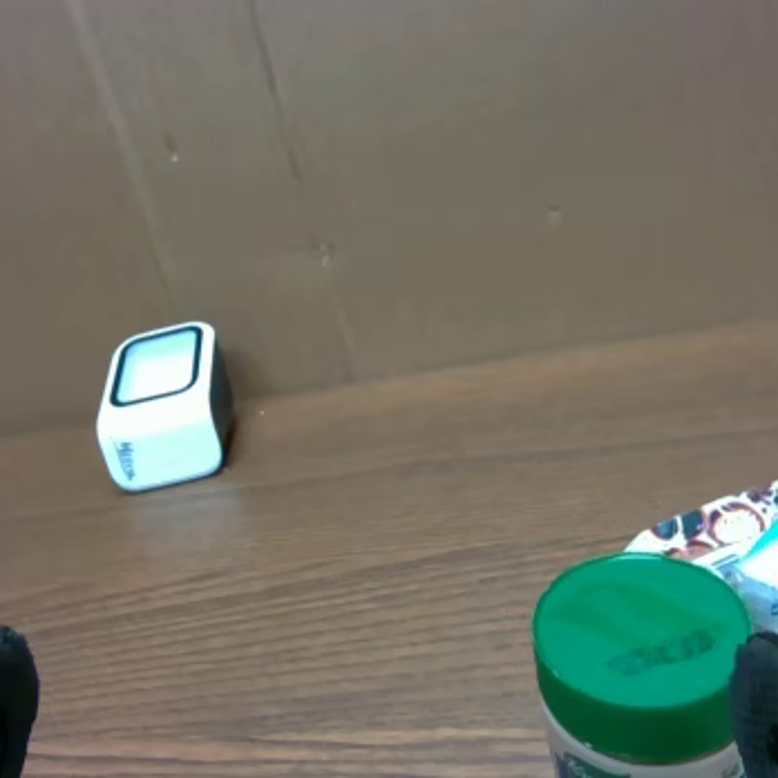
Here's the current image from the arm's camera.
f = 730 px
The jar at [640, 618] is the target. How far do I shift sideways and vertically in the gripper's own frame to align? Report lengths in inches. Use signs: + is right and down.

3.0, 3.2

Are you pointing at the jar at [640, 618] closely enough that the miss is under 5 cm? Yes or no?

no

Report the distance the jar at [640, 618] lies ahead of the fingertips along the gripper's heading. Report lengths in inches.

4.0

